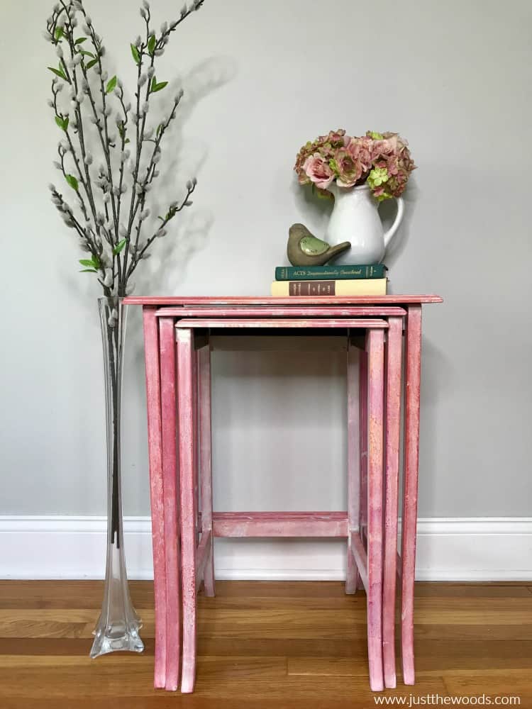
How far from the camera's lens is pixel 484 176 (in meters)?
1.44

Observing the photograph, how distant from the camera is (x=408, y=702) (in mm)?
1009

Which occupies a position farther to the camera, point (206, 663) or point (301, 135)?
point (301, 135)

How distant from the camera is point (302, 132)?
1431 millimetres

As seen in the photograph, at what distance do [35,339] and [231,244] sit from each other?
0.61 m

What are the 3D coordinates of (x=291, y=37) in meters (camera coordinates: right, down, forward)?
(0.07, -0.84, 1.41)

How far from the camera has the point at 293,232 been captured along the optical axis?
124cm

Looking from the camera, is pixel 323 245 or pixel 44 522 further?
pixel 44 522

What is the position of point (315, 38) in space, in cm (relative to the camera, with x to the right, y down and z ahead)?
(13, -84, 141)

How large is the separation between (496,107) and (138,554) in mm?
1575

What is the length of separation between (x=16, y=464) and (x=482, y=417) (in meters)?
1.33

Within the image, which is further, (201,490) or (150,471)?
(201,490)

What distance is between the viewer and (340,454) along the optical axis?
1.49 m

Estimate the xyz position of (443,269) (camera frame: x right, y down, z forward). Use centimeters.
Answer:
(49, -23, 146)

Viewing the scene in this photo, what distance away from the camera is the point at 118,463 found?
1177 mm

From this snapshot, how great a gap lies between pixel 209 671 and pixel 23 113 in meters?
1.46

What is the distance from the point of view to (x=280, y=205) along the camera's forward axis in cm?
145

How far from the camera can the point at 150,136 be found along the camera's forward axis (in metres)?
1.33

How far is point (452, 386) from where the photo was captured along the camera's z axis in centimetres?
149

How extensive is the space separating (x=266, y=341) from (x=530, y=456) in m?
0.81

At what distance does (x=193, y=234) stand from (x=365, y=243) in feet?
1.61
